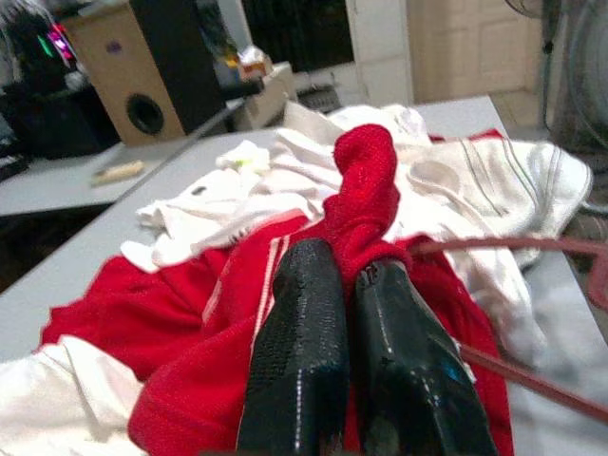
Prompt: What's the additional depth of pixel <548, 179> compared with pixel <587, 347> (centimeters)? No need to be exact.
Response: 11

Prompt: Estimate, in the real 3D scene, the distance from pixel <512, 152> to pixel <533, 289>. [centimeters] No need to be exact.
Response: 17

Prompt: please estimate depth for pixel <515, 207>
[centimeters] No need to be exact.
Response: 37

Prompt: From the camera, how far is pixel <512, 152> (centimeters)? No need to be exact.
Response: 42

Prompt: Depth of pixel <495, 295> from the viewer (centimeters)? No need to be exact.
Response: 27

Prompt: Is pixel <533, 289> or pixel <381, 131> the nearer one?
Response: pixel <381, 131>

Prompt: How far is it from pixel <548, 179> over to pixel <515, 207> (centimeters)? No need to be exact.
Response: 5

